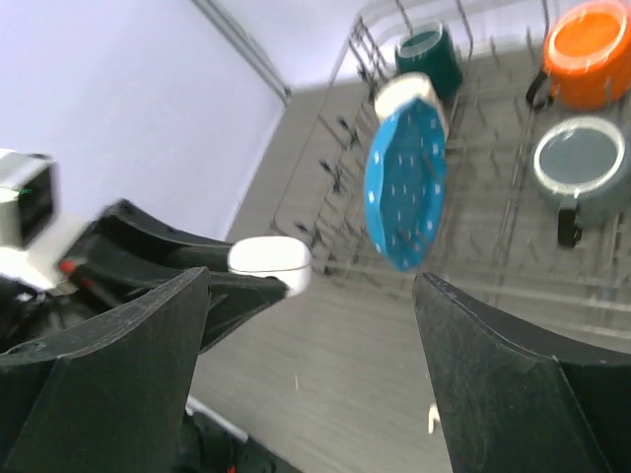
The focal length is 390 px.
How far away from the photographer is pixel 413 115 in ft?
1.38

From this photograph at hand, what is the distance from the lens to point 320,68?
2.831 ft

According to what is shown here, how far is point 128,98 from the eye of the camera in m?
0.71

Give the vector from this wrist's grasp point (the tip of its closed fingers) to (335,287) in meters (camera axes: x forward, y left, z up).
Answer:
(0.458, -0.032, -0.063)

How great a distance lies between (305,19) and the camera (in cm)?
75.0

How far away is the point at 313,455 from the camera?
510 mm

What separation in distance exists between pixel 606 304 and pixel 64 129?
0.80 metres

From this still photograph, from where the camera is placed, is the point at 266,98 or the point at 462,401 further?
the point at 266,98

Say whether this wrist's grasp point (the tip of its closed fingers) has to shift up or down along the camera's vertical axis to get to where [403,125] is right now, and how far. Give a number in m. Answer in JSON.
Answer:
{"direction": "up", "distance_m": 0.133}

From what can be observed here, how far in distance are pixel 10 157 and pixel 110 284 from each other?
0.09m

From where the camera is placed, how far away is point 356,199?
0.66 meters

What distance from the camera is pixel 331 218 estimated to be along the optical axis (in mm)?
677

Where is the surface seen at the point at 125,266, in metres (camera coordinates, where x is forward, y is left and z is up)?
(0.228, 0.114, -0.018)

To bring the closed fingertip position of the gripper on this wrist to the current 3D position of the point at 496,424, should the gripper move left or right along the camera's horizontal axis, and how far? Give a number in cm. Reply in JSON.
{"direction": "right", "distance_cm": 4.1}

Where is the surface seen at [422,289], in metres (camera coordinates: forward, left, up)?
(0.138, -0.038, -0.019)

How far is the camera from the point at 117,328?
0.09 m

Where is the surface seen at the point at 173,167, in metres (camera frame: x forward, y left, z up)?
(0.797, 0.298, 0.143)

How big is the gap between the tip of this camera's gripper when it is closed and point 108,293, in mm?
139

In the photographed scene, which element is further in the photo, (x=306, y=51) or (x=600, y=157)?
(x=306, y=51)

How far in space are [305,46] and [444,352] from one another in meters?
0.83

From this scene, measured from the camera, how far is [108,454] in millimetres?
80

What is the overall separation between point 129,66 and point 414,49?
0.52 metres

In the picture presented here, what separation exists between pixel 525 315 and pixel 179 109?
2.376 feet

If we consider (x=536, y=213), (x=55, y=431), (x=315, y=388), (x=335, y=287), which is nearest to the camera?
(x=55, y=431)

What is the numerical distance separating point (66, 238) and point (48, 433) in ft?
0.67

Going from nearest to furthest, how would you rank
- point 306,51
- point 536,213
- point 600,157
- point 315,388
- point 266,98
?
point 600,157
point 536,213
point 315,388
point 306,51
point 266,98

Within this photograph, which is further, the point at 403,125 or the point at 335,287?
the point at 335,287
